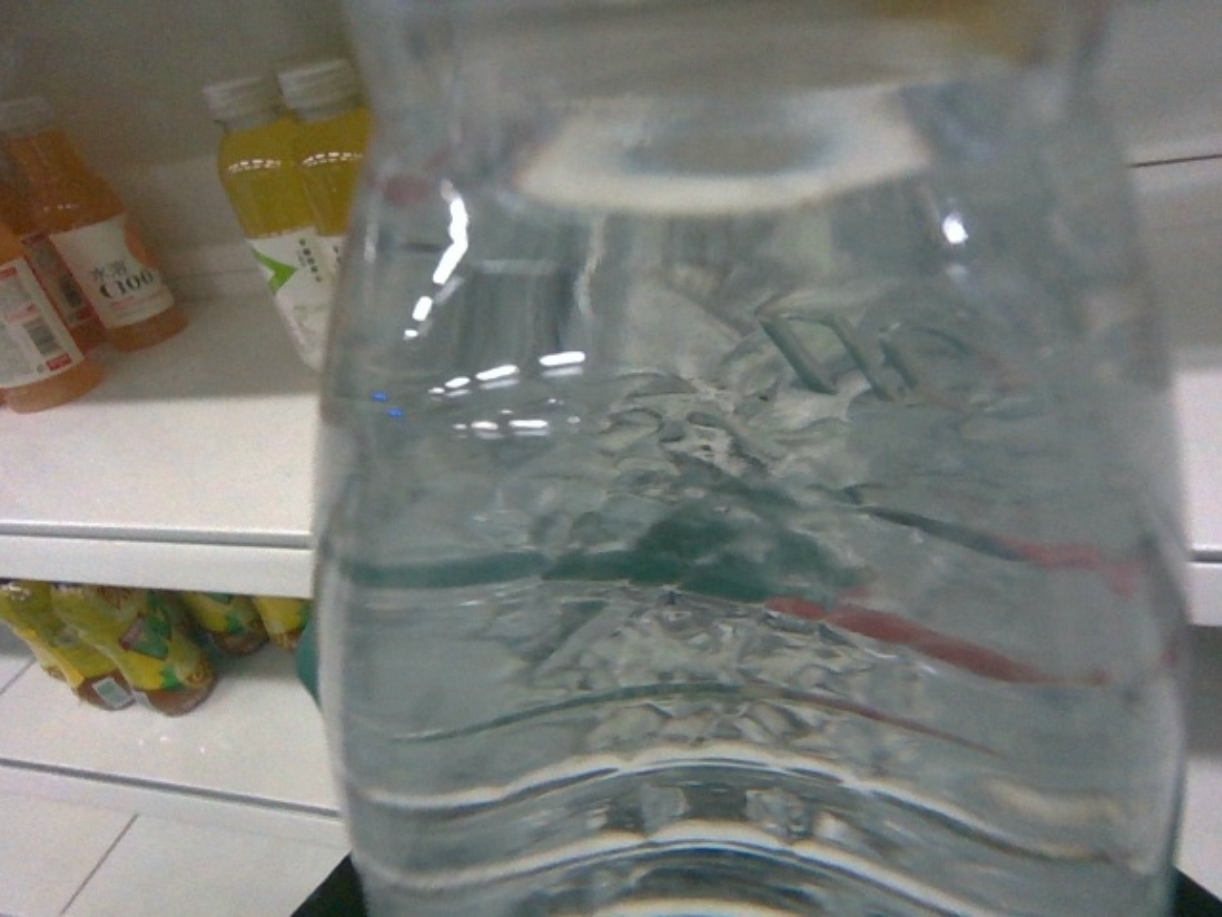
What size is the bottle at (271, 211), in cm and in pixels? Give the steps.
Physical size ~ 17.9 cm
Opposite edges: (239, 78), (310, 365)
Size in pixels = sqrt((310 - 239)**2 + (365 - 78)**2) = 296 px
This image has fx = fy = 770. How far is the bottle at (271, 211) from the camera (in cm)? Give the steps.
Distance from the camera = focal length * physical size / size in pixels = 770 * 17.9 / 296 = 46.6 cm
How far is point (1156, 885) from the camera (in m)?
0.083
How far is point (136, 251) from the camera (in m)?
0.631
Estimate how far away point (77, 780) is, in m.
0.683
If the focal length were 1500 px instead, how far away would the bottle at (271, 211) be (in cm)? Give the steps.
Distance from the camera = focal length * physical size / size in pixels = 1500 * 17.9 / 296 = 90.7 cm
